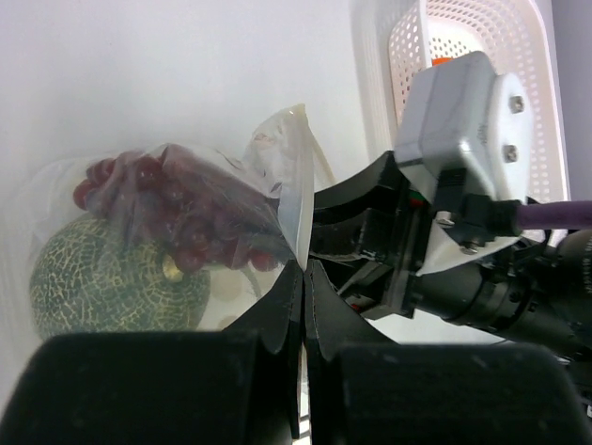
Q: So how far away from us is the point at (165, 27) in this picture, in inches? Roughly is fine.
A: Depth: 14 in.
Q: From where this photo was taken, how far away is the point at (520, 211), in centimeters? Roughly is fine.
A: It's about 11 cm away.
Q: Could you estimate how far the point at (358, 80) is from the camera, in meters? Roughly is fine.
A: 0.46 m.
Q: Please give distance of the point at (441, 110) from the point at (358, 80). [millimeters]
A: Around 376 mm, point to point.
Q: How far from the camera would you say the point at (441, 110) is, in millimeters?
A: About 111 mm.
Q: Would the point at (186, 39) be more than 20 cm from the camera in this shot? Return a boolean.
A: true
